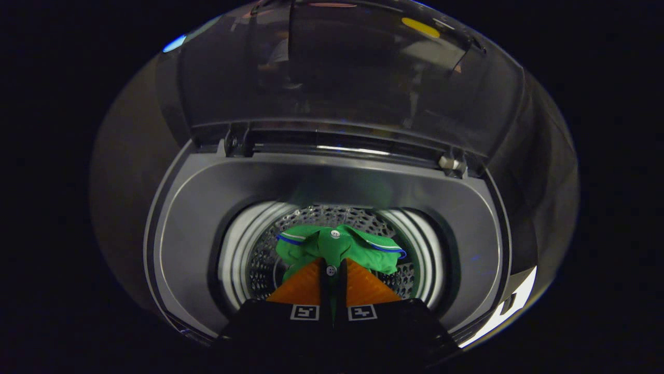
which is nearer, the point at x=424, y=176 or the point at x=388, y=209 Between the point at x=424, y=176 and the point at x=388, y=209, the one more in the foreground is the point at x=424, y=176.
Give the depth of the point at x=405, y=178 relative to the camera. The distance between the lens and the point at x=405, y=178 is 14.5 centimetres.
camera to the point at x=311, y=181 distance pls The point at x=311, y=181 is at a depth of 15.3 centimetres.
